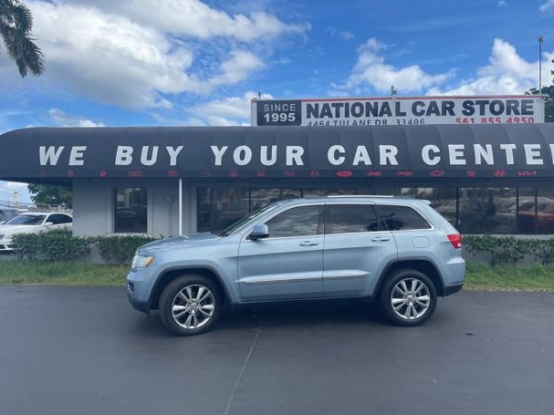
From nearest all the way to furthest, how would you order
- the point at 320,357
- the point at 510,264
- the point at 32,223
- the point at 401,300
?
the point at 320,357 < the point at 401,300 < the point at 510,264 < the point at 32,223

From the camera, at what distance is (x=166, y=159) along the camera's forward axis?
11.2 meters

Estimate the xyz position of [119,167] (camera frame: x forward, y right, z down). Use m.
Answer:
(11.19, -3.95, -1.01)

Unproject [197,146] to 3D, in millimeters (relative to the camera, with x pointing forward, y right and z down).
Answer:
(11312, -2012, -1550)

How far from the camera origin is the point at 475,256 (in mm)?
11118

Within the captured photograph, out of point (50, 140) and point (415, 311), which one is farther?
point (50, 140)

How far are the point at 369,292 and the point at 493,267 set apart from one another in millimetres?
5754

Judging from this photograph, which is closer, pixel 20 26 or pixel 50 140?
pixel 50 140

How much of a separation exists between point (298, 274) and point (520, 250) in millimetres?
7120

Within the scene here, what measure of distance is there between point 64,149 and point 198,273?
728cm

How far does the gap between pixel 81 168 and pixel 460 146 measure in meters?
9.43

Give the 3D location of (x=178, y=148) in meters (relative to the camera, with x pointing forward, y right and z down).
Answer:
(11.32, -2.50, -1.50)

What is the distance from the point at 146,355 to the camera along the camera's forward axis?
210 inches

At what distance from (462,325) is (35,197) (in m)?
35.3

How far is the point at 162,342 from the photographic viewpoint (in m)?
5.78

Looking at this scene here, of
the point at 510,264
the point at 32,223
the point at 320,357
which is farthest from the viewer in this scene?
the point at 32,223

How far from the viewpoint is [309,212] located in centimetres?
649

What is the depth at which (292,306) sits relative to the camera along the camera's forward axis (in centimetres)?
626

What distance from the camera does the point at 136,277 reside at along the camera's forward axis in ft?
19.8

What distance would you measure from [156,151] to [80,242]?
10.2ft

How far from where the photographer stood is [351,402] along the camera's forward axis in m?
4.08

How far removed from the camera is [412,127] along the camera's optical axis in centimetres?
1151

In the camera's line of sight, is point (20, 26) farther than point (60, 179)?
Yes
